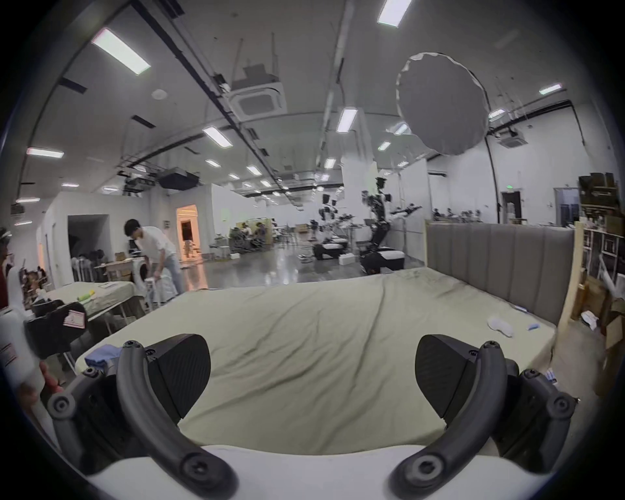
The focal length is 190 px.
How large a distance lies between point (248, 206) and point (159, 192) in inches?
164.34

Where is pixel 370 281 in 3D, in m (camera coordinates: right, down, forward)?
(0.384, 0.204, 1.188)

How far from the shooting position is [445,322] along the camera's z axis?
0.556 m

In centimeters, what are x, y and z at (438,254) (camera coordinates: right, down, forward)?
(89.0, 3.0, 112.1)

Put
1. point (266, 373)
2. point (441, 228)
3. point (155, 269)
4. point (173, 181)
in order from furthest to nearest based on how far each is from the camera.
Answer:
point (173, 181) → point (155, 269) → point (441, 228) → point (266, 373)

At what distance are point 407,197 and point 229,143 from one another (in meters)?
4.718

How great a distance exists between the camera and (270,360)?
0.510 metres

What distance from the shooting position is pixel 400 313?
70.5 centimetres

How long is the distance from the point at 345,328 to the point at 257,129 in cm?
833.7

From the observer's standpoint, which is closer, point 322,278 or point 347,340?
point 347,340

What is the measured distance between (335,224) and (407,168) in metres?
2.043

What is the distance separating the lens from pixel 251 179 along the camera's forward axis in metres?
7.937

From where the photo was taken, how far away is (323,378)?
419 mm

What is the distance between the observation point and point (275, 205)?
8.242 metres

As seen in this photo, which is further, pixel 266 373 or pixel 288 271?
pixel 288 271

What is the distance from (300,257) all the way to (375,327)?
411.6cm

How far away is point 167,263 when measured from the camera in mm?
2358

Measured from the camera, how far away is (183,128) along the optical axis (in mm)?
4585

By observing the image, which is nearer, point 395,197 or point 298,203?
point 395,197

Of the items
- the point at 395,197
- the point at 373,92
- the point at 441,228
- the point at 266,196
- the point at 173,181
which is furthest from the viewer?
the point at 266,196

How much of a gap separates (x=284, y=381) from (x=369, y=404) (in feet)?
0.755

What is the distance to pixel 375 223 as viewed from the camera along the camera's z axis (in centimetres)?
282.9

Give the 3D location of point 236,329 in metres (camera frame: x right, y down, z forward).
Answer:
(-0.325, 0.339, 0.703)
